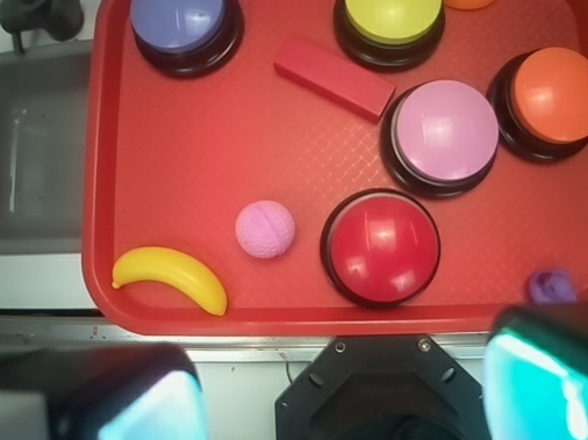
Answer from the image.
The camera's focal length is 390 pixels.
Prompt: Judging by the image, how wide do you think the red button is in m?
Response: Measured across, the red button comes to 0.079 m.

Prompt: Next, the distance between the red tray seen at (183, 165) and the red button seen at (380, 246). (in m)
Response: The Euclidean distance from the red tray to the red button measures 0.159 m.

